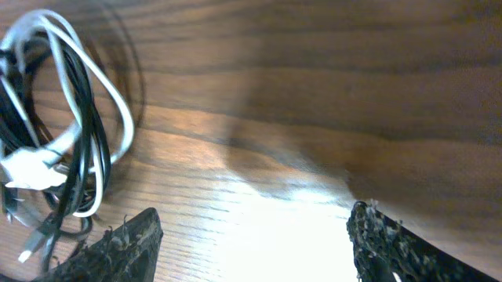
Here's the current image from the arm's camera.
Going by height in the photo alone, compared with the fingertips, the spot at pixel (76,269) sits lower.
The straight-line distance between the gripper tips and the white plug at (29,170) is 146 mm.
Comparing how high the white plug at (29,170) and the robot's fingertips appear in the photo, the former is higher.
